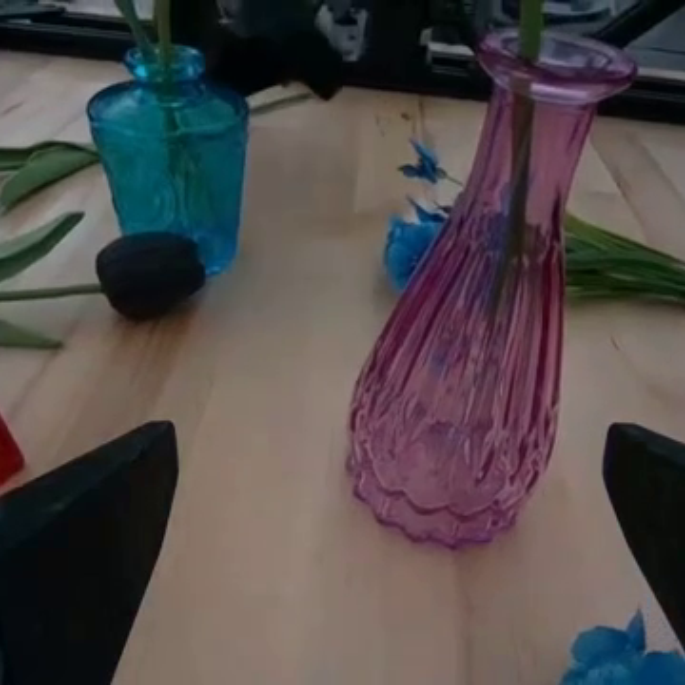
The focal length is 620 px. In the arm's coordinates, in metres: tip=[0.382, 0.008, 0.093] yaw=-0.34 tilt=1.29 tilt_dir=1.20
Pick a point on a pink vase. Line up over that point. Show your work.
Pink vase: pixel (453, 402)
Spot straight below the gripper: below the image
Error right in the image ≈ 0.023 m
Error up in the image ≈ 0.055 m
Image right, in the arm's axes = (cos(yaw), sin(yaw)) = (cos(-0.34), sin(-0.34)) = (0.943, -0.333)
Image up, in the arm's axes = (-sin(yaw), cos(yaw)) = (0.333, 0.943)
Move = error right × image right + error up × image up = 0.023 × (0.943, -0.333) + 0.055 × (0.333, 0.943) = (0.040, 0.044) m
Target = tip + move = (0.382, 0.008) + (0.040, 0.044) = (0.422, 0.052) m
Distance to move = √(0.040² + 0.044²) = 0.059 m
Already lined up (within 0.02 m)? 0.059 ≥ 0.02, so no
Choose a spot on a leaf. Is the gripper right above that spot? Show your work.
Leaf: pixel (2, 259)
Spot straight below the gripper: below the image
Error right in the image ≈ -0.154 m
Error up in the image ≈ 0.160 m
Image right, in the arm's axes = (cos(yaw), sin(yaw)) = (cos(-0.34), sin(-0.34)) = (0.943, -0.333)
Image up, in the arm's axes = (-sin(yaw), cos(yaw)) = (0.333, 0.943)
Move = error right × image right + error up × image up = -0.154 × (0.943, -0.333) + 0.160 × (0.333, 0.943) = (-0.092, 0.202) m
Target = tip + move = (0.382, 0.008) + (-0.092, 0.202) = (0.290, 0.210) m
Distance to move = √((-0.092)² + 0.202²) = 0.222 m
Lined up (within 0.02 m)? 0.222 ≥ 0.02, so no
